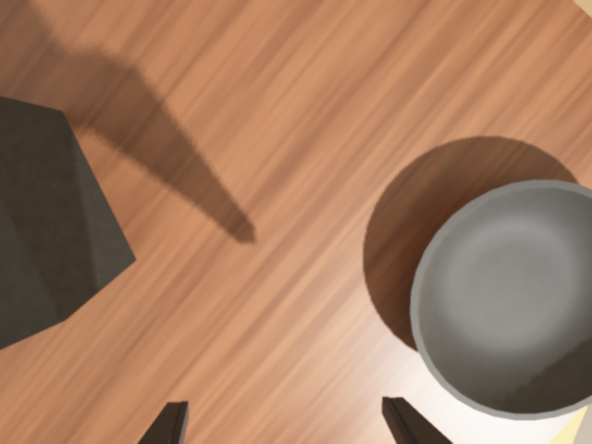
1. What's the straight distance from pixel (144,399) over to the bowl near (533,300)? Use a full sentence.
The Euclidean distance from pixel (144,399) to the bowl near (533,300) measures 7.0 in.
2. I need to know if pixel (420,125) is closer than 6 in to the camera. Return a boolean.
false
3. What is the true 3D distance from pixel (3,364) to pixel (420,125)? Use a full sentence.
A string stretched from pixel (3,364) to pixel (420,125) would measure 8.3 in.
4. The bowl near (533,300) is less than 7 in from camera, true? Return a boolean.
false
5. I need the actual distance from pixel (473,275) to pixel (1,22), not the on-screen one. Use a full sentence.
The distance separating pixel (473,275) and pixel (1,22) is roughly 8.8 in.
6. Where along the depth axis is pixel (473,275), counting from the camera? Use a full sentence.
Relative to the camera, pixel (473,275) sits at a depth of 8.6 in.
7. Taking 10 in as the threshold, is pixel (1,22) beyond it from the camera? Return a boolean.
false
